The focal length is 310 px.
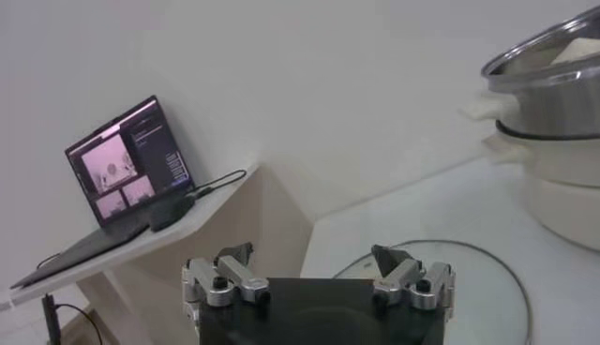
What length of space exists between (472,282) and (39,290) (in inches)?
30.21

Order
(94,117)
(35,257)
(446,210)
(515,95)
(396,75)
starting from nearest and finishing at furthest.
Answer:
(515,95), (446,210), (396,75), (94,117), (35,257)

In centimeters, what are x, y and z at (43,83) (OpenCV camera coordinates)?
(-70.6, -24.6, 83.4)

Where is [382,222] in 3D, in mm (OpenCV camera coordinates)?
(164, 99, 629)

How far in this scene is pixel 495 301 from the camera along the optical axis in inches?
13.88

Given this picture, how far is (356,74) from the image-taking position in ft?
2.198

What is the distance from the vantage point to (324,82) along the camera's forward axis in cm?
68.9

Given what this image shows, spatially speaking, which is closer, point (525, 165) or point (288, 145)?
point (525, 165)

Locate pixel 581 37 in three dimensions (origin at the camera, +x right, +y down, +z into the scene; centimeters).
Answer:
(37.7, -18.4, 41.2)

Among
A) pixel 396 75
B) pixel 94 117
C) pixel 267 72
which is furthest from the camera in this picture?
pixel 94 117

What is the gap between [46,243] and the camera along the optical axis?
3.328ft

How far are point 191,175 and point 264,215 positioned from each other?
0.738 ft

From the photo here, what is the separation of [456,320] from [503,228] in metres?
0.173

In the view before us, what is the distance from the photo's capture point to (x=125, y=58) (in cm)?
76.8

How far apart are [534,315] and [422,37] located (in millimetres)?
520

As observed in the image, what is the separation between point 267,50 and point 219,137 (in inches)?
9.64

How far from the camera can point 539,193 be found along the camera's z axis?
1.238 ft

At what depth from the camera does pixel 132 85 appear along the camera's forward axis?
2.583ft

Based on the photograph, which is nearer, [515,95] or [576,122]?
[576,122]

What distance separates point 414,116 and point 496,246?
0.334 metres

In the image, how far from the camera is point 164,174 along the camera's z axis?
2.669 ft

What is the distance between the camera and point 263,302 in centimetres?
15.6

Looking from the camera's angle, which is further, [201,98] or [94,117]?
[94,117]
